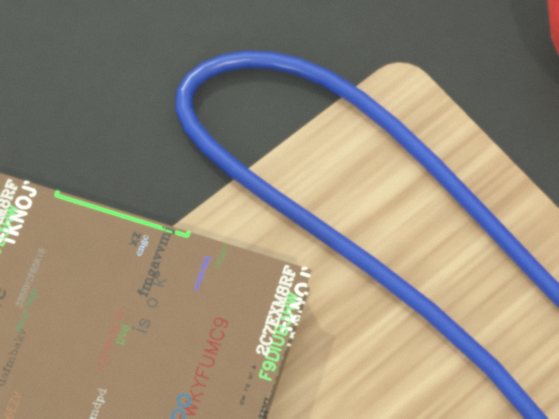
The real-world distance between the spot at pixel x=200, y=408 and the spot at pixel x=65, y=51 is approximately 133 millimeters.
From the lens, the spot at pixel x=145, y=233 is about 366 millimeters away.
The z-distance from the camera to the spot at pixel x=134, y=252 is 364 millimeters.
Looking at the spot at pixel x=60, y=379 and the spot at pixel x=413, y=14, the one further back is the spot at pixel x=413, y=14.
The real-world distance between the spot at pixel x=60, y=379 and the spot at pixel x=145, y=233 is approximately 49 millimeters.
